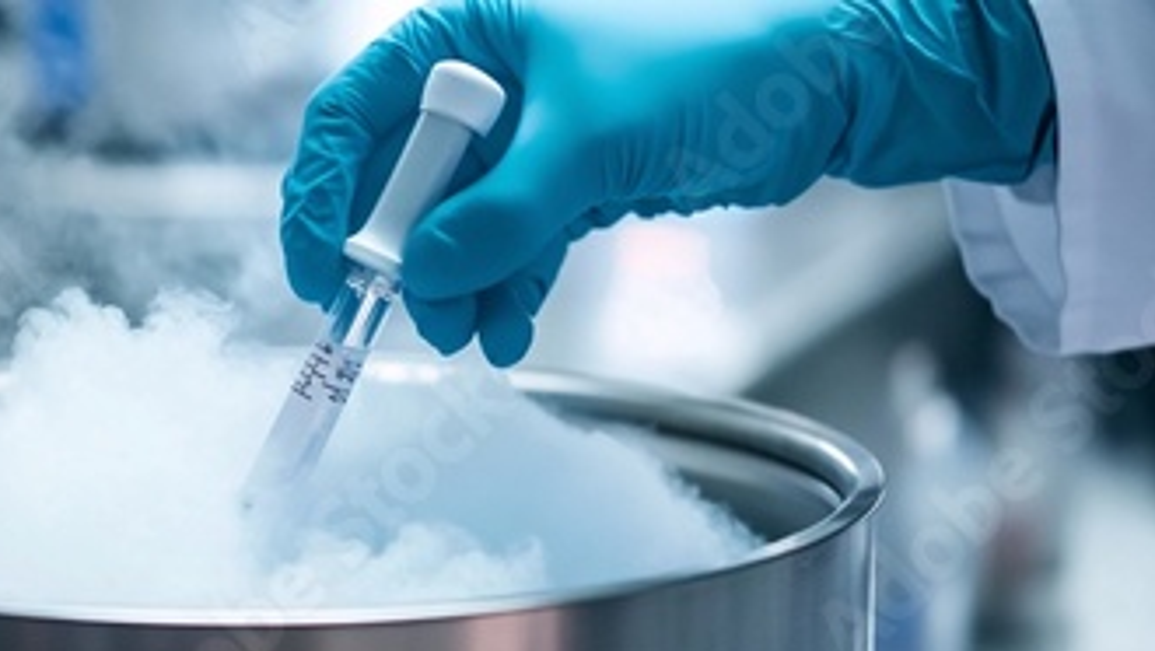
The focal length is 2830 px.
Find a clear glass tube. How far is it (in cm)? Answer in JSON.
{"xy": [323, 386], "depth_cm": 68.2}
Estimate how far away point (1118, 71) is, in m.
0.739
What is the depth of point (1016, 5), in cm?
75.2
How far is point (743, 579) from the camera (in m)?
0.599
